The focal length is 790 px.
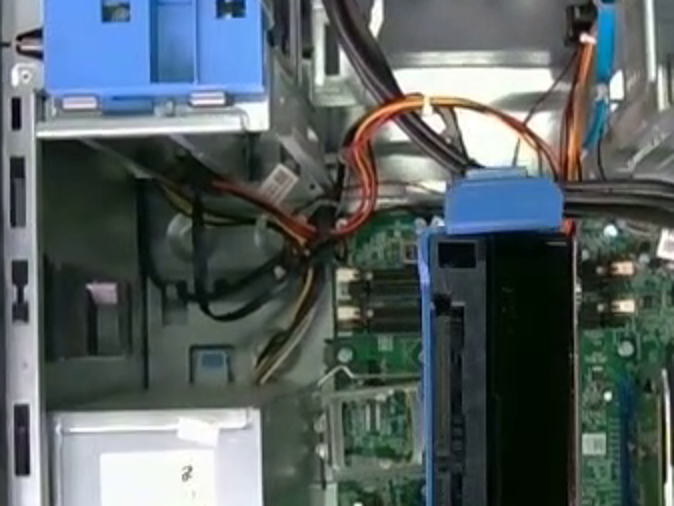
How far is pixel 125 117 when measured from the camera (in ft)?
1.039

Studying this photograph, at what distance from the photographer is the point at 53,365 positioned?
0.331 metres

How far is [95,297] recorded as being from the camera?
1.042ft

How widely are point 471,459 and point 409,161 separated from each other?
35.1cm

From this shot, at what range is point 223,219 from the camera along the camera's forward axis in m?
0.453

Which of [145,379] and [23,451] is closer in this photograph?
[23,451]

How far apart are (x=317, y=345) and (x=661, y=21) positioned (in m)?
0.275

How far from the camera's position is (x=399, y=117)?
37.2 cm

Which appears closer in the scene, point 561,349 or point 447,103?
point 561,349

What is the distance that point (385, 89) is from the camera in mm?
366

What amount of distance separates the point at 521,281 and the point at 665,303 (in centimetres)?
33.2

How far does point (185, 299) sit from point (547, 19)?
266mm

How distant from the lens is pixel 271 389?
38.4 centimetres

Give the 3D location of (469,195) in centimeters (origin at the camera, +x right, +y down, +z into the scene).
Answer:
(2.1, -0.9, 12.6)

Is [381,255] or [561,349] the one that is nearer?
[561,349]

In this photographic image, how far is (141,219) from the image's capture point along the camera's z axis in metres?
0.466

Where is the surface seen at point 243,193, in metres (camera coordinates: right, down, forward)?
(-0.046, -0.029, 0.413)
